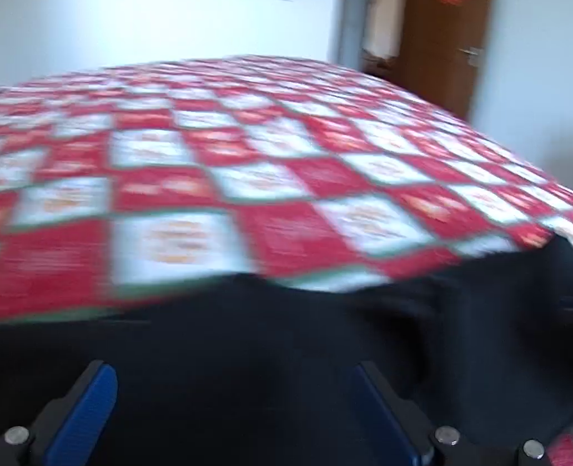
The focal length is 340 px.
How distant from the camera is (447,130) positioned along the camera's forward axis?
2.333 feet

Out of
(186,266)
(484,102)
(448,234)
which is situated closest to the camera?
(186,266)

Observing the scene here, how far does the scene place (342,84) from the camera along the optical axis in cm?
95.3

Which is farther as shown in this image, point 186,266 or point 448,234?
point 448,234

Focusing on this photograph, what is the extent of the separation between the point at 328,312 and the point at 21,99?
97.6 centimetres

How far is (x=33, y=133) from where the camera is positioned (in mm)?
409

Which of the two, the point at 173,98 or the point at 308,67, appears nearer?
the point at 173,98

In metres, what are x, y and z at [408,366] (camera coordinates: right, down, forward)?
(0.068, 0.068, 0.163)

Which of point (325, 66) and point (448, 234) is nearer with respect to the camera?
point (448, 234)

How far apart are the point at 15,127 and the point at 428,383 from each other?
2.217 ft

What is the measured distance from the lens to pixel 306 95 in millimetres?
703

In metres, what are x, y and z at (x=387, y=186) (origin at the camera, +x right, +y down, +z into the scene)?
(0.114, -0.053, 0.365)

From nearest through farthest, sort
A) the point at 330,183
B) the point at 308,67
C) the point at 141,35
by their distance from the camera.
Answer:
the point at 330,183, the point at 308,67, the point at 141,35

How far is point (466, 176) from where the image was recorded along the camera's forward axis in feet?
1.45

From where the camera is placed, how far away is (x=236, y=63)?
1.19 m

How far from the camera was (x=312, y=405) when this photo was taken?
0.446 ft

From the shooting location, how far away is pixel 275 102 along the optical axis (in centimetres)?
62.3

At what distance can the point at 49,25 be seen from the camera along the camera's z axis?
4.726 ft

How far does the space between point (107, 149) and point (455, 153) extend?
56.5 cm

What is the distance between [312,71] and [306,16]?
1.48 metres

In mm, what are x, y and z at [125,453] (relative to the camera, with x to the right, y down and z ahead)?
(-61, 87, 102)

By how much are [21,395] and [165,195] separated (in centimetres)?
20.7

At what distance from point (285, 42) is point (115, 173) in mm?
2362
